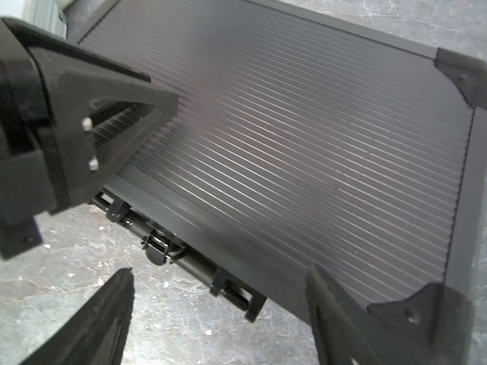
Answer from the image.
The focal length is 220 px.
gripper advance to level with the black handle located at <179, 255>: 0.049 m
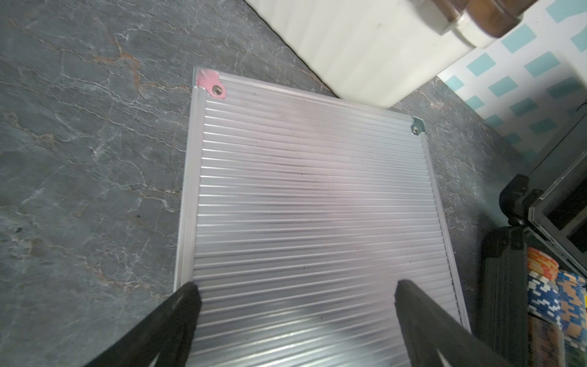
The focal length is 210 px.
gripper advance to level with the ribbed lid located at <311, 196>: 0.089 m
